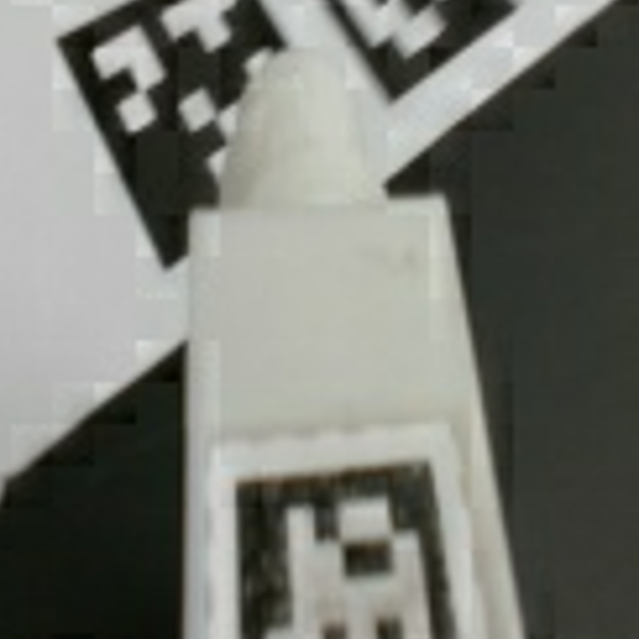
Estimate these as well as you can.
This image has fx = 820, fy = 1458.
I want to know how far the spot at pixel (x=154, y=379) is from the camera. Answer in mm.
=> roughly 154 mm
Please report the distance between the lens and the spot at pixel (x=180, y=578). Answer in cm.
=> roughly 13.9 cm
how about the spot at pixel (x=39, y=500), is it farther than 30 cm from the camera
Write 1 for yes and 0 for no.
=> 0
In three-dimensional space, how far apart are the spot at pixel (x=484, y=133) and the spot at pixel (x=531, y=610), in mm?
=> roughly 72 mm
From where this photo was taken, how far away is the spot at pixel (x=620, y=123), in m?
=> roughly 0.203 m
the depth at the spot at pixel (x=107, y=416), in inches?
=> roughly 5.9 in
